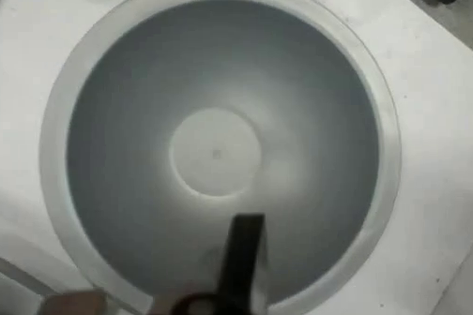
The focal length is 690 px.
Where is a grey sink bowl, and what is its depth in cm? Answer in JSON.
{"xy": [222, 112], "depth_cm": 35.2}
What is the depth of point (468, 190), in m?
0.35
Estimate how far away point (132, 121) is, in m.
0.33
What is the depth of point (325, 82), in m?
0.34
